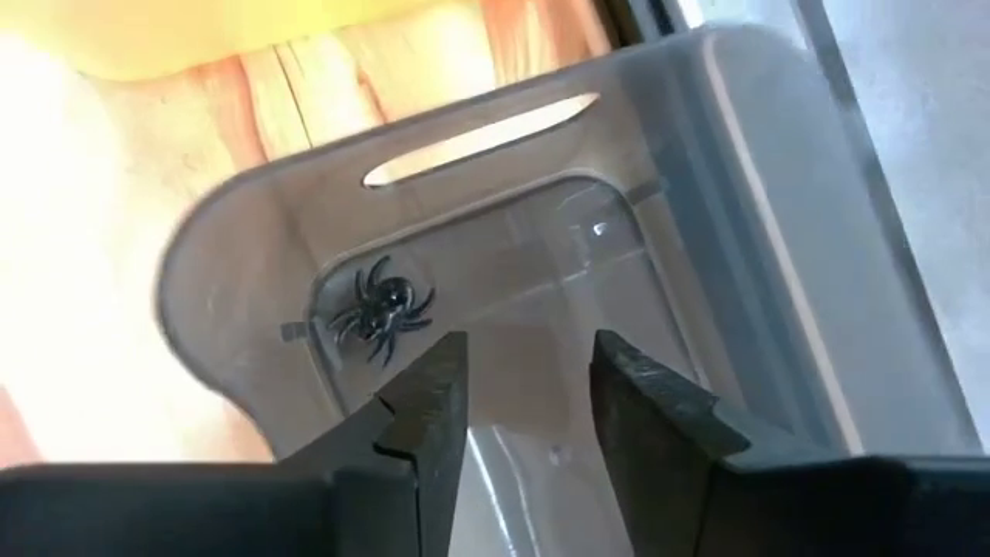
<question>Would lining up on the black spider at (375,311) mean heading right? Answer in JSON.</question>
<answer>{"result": false}</answer>
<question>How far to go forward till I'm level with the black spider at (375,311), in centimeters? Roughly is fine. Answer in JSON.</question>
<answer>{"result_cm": 6}</answer>
